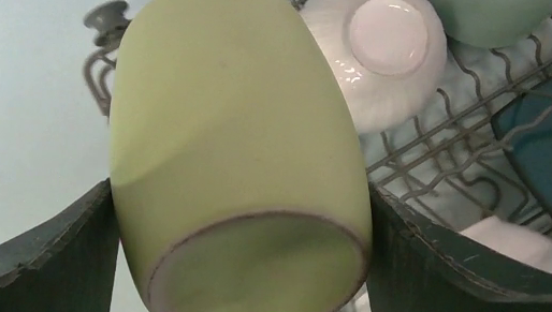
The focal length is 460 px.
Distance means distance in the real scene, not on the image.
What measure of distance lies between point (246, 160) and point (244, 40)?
0.042m

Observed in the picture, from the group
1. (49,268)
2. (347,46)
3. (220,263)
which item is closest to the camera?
(49,268)

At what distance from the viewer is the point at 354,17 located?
29.0cm

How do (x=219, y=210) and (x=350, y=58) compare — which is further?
(x=350, y=58)

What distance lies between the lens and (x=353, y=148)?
0.124 meters

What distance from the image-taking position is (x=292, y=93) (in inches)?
4.70

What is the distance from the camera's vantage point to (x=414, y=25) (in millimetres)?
290

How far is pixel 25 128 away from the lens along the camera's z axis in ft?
1.127

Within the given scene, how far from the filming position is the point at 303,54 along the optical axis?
135 mm

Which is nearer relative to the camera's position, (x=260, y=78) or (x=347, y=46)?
(x=260, y=78)

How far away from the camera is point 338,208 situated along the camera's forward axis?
0.350 ft

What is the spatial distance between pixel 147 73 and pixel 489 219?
0.211 m

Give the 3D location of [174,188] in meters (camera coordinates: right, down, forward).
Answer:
(-0.023, 0.007, 0.103)

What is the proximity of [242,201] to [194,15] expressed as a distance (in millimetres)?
67

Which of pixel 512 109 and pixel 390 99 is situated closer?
pixel 390 99

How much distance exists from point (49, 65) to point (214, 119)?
0.957 feet

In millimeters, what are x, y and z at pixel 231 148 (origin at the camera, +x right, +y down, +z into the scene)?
(-10, -2, 105)

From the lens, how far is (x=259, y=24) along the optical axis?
5.34 inches

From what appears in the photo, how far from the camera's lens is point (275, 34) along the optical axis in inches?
5.28

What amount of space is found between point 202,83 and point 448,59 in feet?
1.015

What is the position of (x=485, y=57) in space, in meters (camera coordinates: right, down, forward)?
(0.168, -0.080, 0.379)

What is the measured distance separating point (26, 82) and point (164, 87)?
28.0 cm

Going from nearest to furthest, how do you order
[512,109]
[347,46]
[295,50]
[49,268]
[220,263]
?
[49,268], [220,263], [295,50], [347,46], [512,109]
